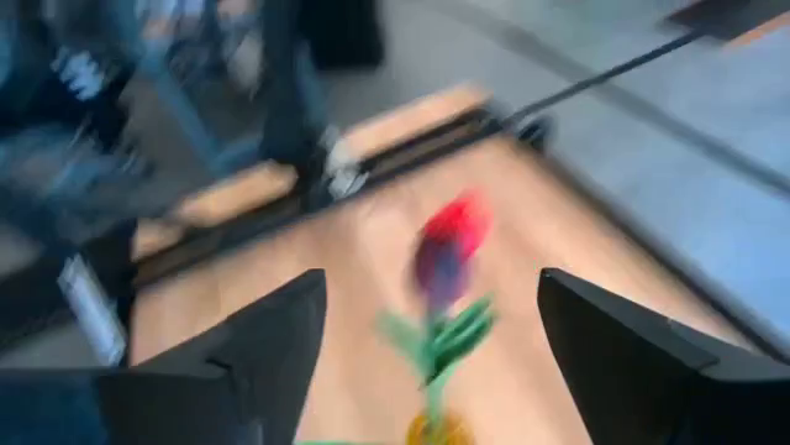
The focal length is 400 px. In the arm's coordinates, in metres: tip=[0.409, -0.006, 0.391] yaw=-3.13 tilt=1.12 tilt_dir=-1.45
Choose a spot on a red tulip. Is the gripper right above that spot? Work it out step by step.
Red tulip: at (456, 225)
Spot straight below the gripper: below the picture
Error right in the picture ≈ 0.008 m
Error up in the picture ≈ 0.092 m
Picture right, in the arm's axes = (cos(yaw), sin(yaw)) = (cos(-3.13), sin(-3.13)) = (-1.000, -0.012)
Picture up, in the arm's axes = (-sin(yaw), cos(yaw)) = (0.012, -1.000)
Move = error right × picture right + error up × picture up = 0.008 × (-1.000, -0.012) + 0.092 × (0.012, -1.000) = (-0.007, -0.092) m
New position = tip + move = (0.409, -0.006) + (-0.007, -0.092) = (0.402, -0.098) m
Length of the move = √((-0.007)² + (-0.092)²) = 0.092 m
Lined up (within 0.02 m)? 0.092 ≥ 0.02, so no
